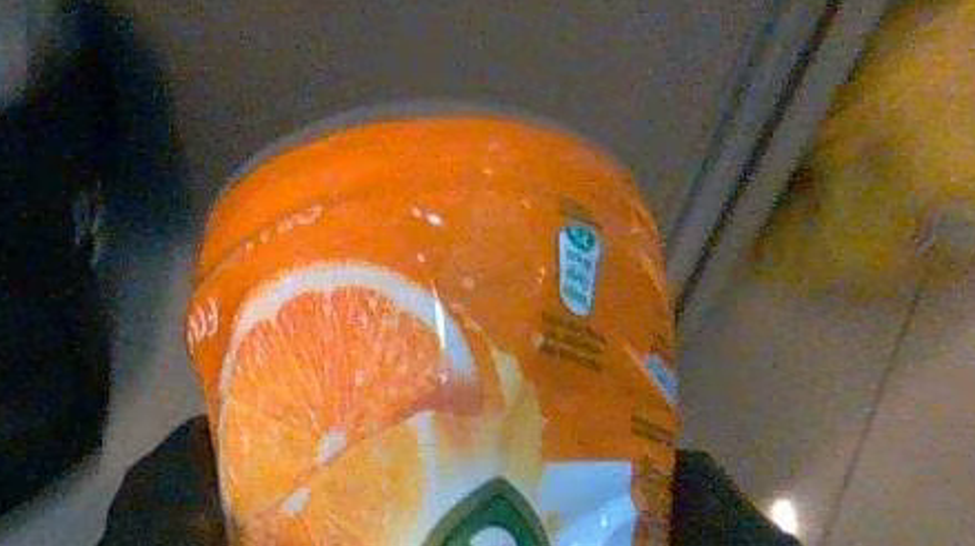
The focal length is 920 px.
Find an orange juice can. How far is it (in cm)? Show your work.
Location: (431, 309)
Edges: (229, 523), (665, 523)
Size in pixels = 665 - 229 = 436 px
Actual size ~ 3.7 cm
Distance = focal length * actual size / size in pixels = 920 * 3.7 / 436 = 7.8 cm
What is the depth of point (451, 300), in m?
0.076
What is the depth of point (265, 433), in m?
0.078
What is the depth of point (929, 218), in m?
0.764
